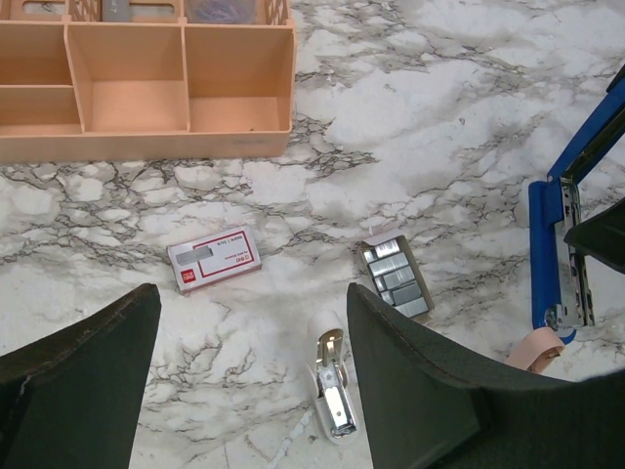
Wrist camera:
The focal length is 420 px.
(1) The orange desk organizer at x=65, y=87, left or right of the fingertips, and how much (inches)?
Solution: left 5.7 in
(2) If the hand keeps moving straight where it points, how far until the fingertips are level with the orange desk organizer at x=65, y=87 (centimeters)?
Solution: 20.6 cm
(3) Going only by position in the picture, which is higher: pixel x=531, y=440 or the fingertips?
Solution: the fingertips
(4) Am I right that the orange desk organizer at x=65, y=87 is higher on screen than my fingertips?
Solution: yes
